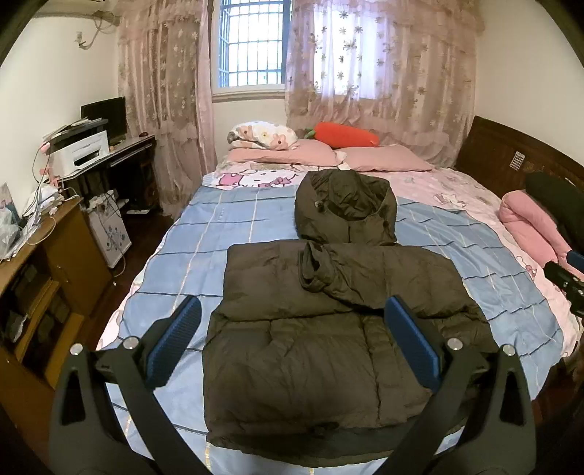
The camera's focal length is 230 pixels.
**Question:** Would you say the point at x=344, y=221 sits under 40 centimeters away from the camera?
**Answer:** no

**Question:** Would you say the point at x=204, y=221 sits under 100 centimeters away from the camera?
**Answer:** yes

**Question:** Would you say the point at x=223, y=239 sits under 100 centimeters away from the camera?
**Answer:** yes

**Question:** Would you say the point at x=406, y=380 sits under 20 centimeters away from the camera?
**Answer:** no

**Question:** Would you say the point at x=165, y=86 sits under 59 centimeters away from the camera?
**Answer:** no

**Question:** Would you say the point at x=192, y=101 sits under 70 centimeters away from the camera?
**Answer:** no

